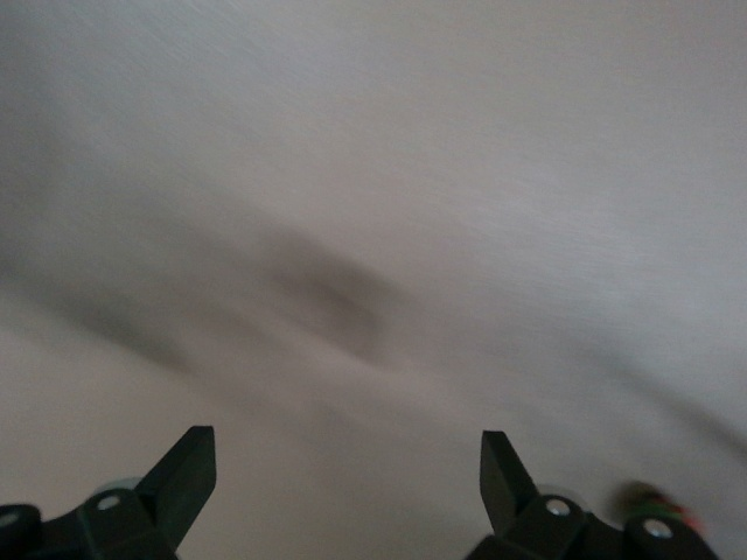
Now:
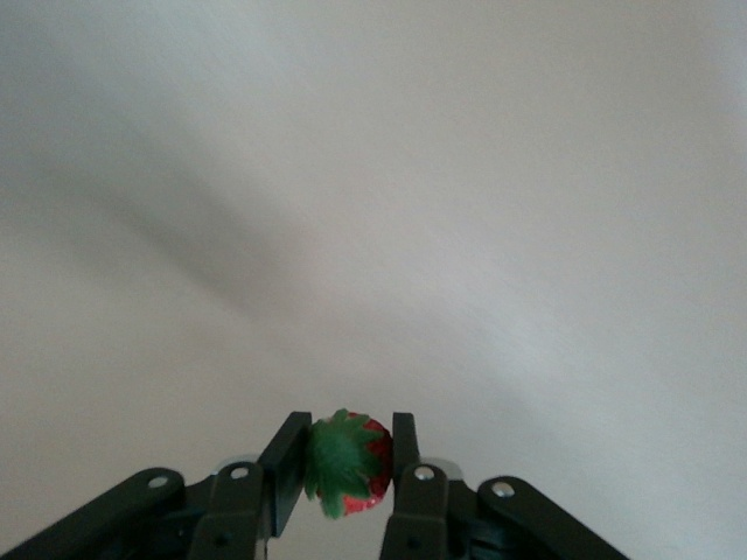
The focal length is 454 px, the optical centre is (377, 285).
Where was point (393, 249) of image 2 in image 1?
[660, 258]
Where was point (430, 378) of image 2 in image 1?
[719, 406]
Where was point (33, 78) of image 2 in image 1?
[191, 160]
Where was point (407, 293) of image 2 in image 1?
[682, 310]
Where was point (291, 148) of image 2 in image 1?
[513, 162]
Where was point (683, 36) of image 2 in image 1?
out of view
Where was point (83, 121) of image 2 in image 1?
[255, 196]
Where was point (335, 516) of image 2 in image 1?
moved
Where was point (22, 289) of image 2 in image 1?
[228, 404]
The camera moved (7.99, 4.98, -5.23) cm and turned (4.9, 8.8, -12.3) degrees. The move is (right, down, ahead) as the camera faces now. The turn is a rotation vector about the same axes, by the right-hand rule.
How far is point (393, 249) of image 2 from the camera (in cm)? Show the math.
Same point in image 1: (660, 258)
Lens distortion: small
With the camera's turn undone = (660, 258) rotated by (-4.9, -8.8, 12.3) degrees = (568, 347)
Disparity in x = 568 − 393 = 175 px
Pixels from centre = 568 − 377 = 191 px
Depth = (focal length × move right − pixels from centre × move ahead) ÷ disparity = (454 × 7.99 − 191 × (-5.23)) ÷ 175 = (3627.46 − (-998.93)) ÷ 175 = 4626.39 ÷ 175 = 26.4 cm
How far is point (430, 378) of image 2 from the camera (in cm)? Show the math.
Same point in image 1: (719, 406)
Lens distortion: small
With the camera's turn undone = (719, 406) rotated by (-4.9, -8.8, 12.3) degrees = (595, 495)
Disparity in x = 595 − 430 = 165 px
Pixels from centre = 595 − 377 = 218 px
Depth = (focal length × move right − pixels from centre × move ahead) ÷ disparity = (454 × 7.99 − 218 × (-5.23)) ÷ 165 = (3627.46 − (-1140.14)) ÷ 165 = 4767.6 ÷ 165 = 28.9 cm
